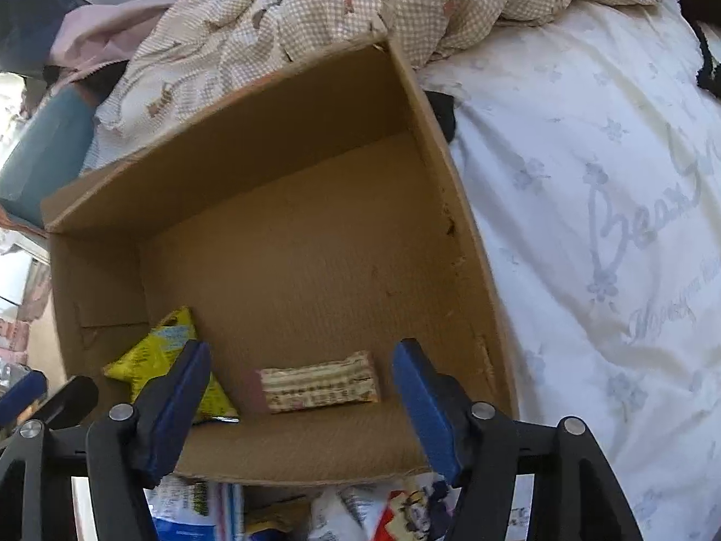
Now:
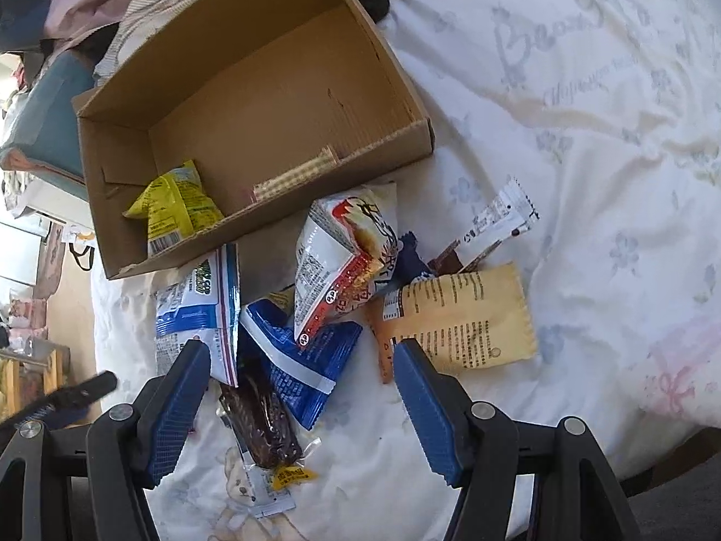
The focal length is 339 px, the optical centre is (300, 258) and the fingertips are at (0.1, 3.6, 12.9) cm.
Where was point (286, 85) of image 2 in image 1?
[317, 242]
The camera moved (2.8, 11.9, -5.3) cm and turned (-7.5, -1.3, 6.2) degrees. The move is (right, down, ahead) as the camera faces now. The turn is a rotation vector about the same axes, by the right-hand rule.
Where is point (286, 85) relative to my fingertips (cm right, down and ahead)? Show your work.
Same point in image 1: (317, 242)
Lens distortion: too large to triangulate
Depth ~ 28.6 cm
Right of the camera ~ -1.3 cm
Down from the camera ~ -16.1 cm
Offset = (right, down, depth) - fingertips = (-1.3, -16.1, 28.6) - (0.1, 3.6, 12.9) = (-1.4, -19.7, 15.7) cm
Between the fingers? no
